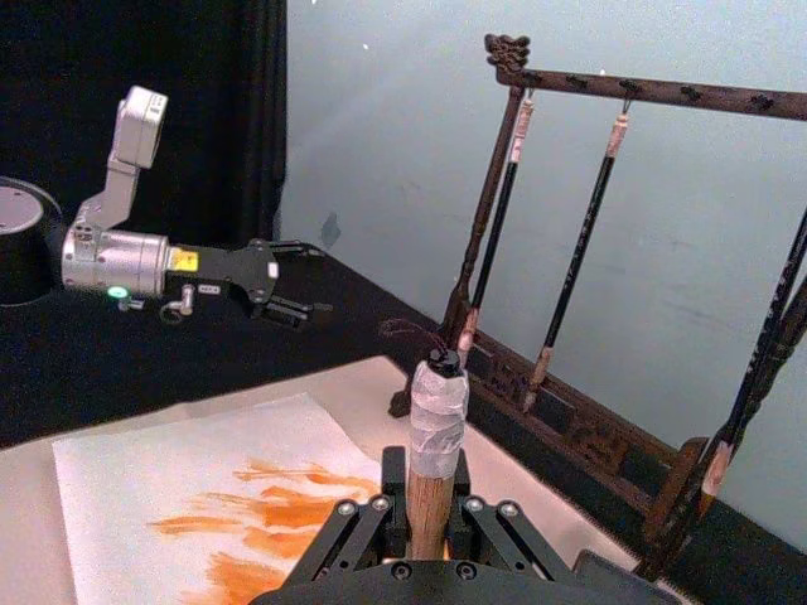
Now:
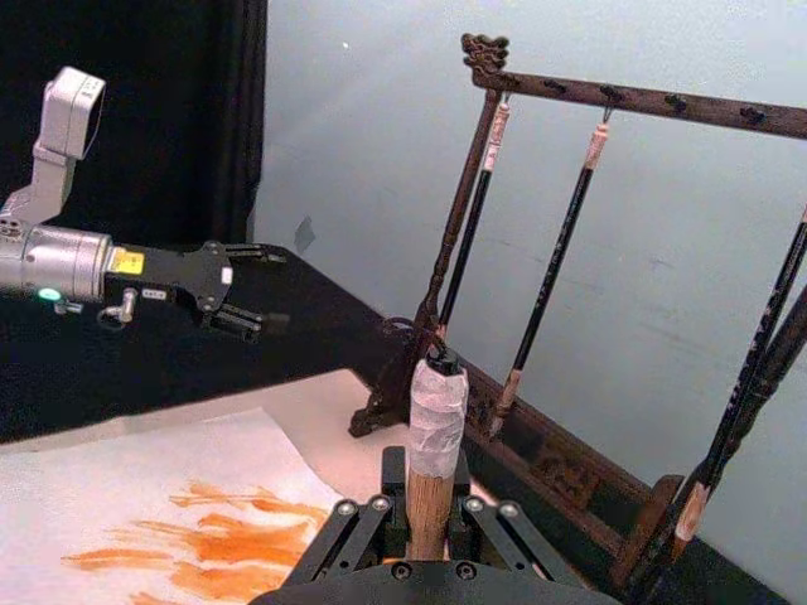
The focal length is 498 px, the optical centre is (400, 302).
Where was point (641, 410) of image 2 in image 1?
[665, 384]
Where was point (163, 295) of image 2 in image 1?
[217, 290]
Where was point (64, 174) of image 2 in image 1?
[133, 182]
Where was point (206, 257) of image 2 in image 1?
[253, 254]
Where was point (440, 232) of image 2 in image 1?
[468, 222]
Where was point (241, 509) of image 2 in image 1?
[298, 482]
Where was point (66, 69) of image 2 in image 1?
[134, 88]
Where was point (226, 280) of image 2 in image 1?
[273, 274]
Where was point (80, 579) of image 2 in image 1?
[166, 541]
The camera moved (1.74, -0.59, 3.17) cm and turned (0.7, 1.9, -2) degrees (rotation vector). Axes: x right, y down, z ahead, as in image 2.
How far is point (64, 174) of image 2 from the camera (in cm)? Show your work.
In image 1: (133, 182)
Lens distortion: small
With the camera's turn undone = (133, 182) rotated by (-0.7, -1.9, 2) degrees = (117, 177)
Disparity in x = 117 − 64 = 53 px
Pixels from centre = 117 − 400 = -283 px
Depth = (focal length × move right − pixels from centre × move ahead) ÷ disparity = (498 × 1.74 − (-283) × 3.17) ÷ 53 = (866.52 − (-897.11)) ÷ 53 = 1763.63 ÷ 53 = 33.3 cm
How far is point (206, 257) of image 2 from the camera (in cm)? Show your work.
In image 1: (253, 254)
Lens distortion: small
With the camera's turn undone = (253, 254) rotated by (-0.7, -1.9, 2) degrees = (237, 254)
Disparity in x = 237 − 206 = 31 px
Pixels from centre = 237 − 400 = -163 px
Depth = (focal length × move right − pixels from centre × move ahead) ÷ disparity = (498 × 1.74 − (-163) × 3.17) ÷ 31 = (866.52 − (-516.71)) ÷ 31 = 1383.23 ÷ 31 = 44.6 cm
